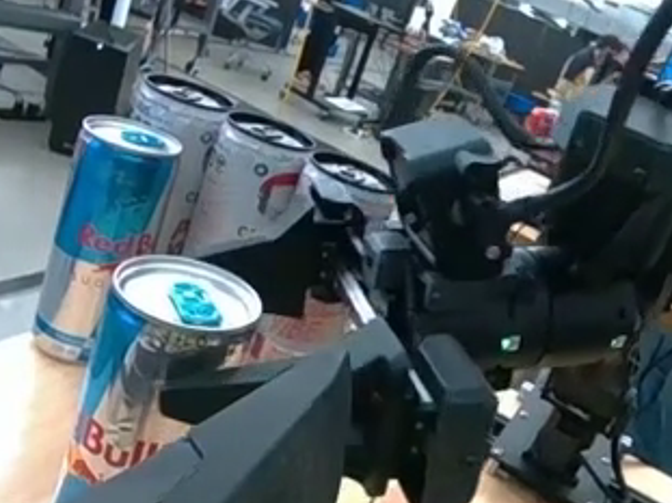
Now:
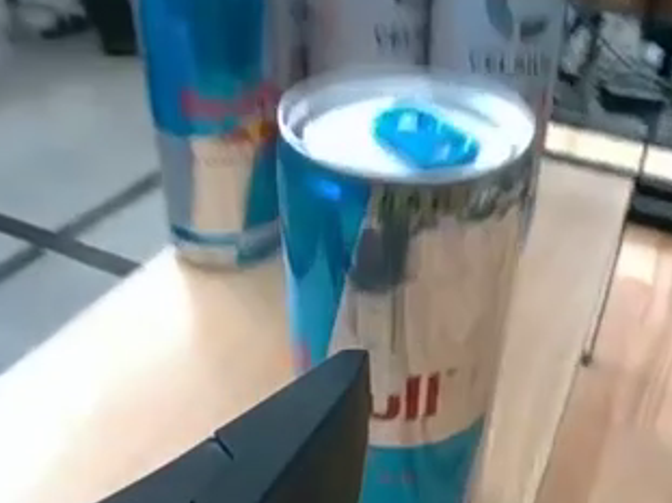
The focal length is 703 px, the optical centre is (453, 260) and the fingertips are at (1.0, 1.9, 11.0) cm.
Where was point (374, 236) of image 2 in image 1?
[146, 356]
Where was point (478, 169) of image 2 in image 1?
[213, 329]
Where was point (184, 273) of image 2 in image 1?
[35, 356]
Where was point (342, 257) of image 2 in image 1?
[125, 361]
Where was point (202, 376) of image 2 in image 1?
[12, 435]
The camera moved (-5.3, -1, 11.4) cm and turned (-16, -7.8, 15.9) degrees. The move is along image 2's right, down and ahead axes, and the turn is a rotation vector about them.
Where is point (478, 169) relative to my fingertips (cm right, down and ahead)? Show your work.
In image 1: (213, 329)
Lens distortion: small
Corrected for the turn = (213, 329) rotated by (16, 7.8, -15.9) degrees = (315, 183)
Shift in x = 315 - 478 = -163 px
Pixels from centre = 315 - 453 = -138 px
Depth = (focal length * move right - pixels from centre * move ahead) / shift = (703 * (-5.3) - (-138) * 11.4) / (-163) = (-3725.9 - (-1573.2)) / (-163) = -2152.7 / (-163) = 13.2 cm
Right of the camera = (x - centre x) * depth / focal length = (478 - 453) * 13.2 / 703 = 0.5 cm
Down from the camera = (y - centre y) * depth / focal length = (169 - 260) * 13.2 / 703 = -1.7 cm
From the fingertips = (right, down, depth) - fingertips = (0.5, -1.7, 13.2) - (1.0, 1.9, 11.0) = (-0.5, -3.6, 2.2) cm
Between the fingers? no
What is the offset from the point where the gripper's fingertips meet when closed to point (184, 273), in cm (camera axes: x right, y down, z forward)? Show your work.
In image 1: (35, 356)
Lens distortion: small, but the shift is too small to rely on once the turn is undone
Depth ≈ 31.1 cm
Right of the camera = (x - centre x) * depth / focal length = (184 - 453) * 31.1 / 703 = -11.9 cm
Down from the camera = (y - centre y) * depth / focal length = (273 - 260) * 31.1 / 703 = 0.6 cm
From the fingertips = (right, down, depth) - fingertips = (-11.9, 0.6, 31.1) - (1.0, 1.9, 11.0) = (-12.9, -1.3, 20.1) cm
Between the fingers? no
